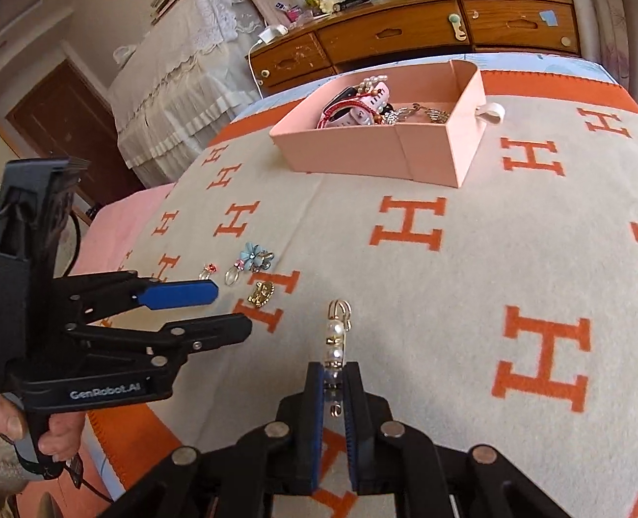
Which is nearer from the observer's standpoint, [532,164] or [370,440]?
[370,440]

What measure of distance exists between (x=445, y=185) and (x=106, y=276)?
24.9 cm

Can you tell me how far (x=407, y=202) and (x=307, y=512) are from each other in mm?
193

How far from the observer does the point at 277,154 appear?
0.336 meters

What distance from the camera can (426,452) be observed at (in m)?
0.062

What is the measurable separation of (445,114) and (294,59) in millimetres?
974

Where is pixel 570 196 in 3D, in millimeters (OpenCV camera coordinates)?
(155, -45, 136)

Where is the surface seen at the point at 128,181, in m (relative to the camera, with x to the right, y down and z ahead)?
(-2.099, -0.915, 2.764)

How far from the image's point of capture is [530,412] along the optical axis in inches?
3.52

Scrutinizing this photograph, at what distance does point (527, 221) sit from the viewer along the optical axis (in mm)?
143

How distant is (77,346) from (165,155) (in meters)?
1.871

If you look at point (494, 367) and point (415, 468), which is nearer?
point (415, 468)

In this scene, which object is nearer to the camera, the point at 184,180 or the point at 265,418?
the point at 265,418

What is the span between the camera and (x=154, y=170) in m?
1.885

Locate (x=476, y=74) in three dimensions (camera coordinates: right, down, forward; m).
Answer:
(0.117, -0.146, 0.176)

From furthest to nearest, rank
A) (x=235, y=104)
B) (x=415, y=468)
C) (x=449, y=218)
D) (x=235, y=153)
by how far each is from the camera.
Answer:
1. (x=235, y=104)
2. (x=235, y=153)
3. (x=449, y=218)
4. (x=415, y=468)

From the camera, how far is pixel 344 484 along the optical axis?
0.351 ft

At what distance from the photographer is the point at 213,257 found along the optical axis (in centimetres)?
26.6

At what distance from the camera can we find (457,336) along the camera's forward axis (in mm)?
127

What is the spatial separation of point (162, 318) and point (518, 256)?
0.284 m

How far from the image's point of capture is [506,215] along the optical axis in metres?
0.153

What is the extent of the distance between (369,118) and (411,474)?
0.875 feet

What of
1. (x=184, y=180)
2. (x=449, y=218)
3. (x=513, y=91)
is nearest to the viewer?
(x=449, y=218)
